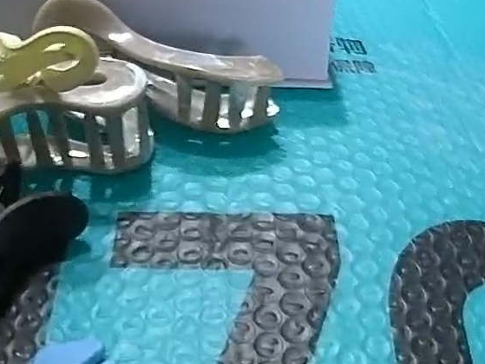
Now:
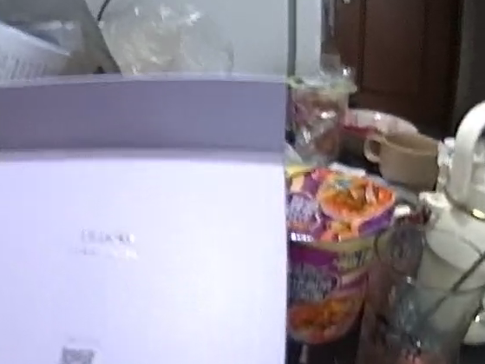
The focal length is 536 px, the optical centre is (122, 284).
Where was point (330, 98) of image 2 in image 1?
out of view
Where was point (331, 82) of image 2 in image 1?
out of view
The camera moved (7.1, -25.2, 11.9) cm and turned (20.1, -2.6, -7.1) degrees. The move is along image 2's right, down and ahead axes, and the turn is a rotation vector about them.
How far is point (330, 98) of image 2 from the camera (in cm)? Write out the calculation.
In image 1: out of view, so can't triangulate
Depth ≈ 61.0 cm
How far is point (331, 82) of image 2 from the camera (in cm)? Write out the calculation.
In image 1: out of view, so can't triangulate
Depth ≈ 60.5 cm
